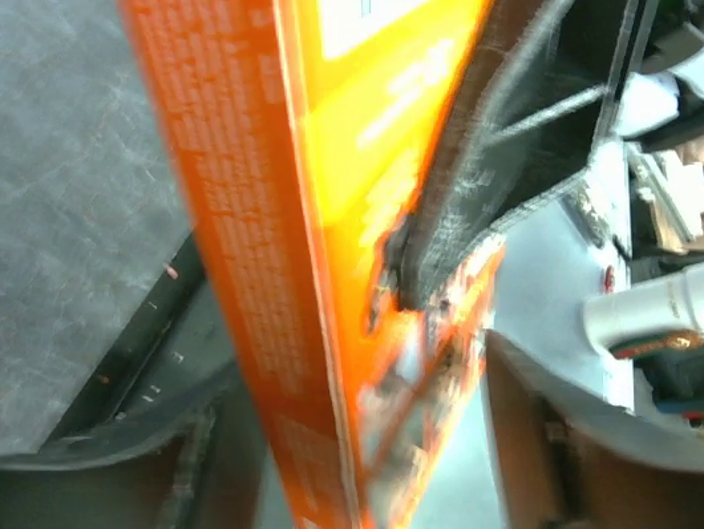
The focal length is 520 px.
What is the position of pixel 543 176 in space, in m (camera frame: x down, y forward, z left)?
(-0.023, 0.132, -0.050)

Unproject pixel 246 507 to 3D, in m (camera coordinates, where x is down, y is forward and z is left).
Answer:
(0.054, 0.115, 0.023)

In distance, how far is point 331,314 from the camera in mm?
81

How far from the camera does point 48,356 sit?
23.2 cm

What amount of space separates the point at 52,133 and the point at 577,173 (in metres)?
0.24

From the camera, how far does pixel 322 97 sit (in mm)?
63

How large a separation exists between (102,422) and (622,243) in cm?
83.7

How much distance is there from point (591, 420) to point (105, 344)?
9.02 inches

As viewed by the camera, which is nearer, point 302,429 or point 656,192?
point 302,429

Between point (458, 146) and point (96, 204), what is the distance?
22.6 cm

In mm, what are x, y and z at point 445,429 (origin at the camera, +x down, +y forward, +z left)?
(53, 164, -30)

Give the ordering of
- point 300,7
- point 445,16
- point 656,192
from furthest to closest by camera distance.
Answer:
point 656,192, point 445,16, point 300,7

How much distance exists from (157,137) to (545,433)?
0.27 metres

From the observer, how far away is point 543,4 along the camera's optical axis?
0.10 metres

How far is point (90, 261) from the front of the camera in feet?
0.84

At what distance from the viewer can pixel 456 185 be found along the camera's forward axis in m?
0.09

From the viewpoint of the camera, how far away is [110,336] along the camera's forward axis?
25.3 centimetres

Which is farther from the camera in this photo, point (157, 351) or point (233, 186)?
point (157, 351)

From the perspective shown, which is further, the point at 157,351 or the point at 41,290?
the point at 157,351

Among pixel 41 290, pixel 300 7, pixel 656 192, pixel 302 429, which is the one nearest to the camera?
pixel 300 7

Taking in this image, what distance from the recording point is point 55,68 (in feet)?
0.90

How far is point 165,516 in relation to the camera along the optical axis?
0.246 feet

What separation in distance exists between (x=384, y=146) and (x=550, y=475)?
0.211ft
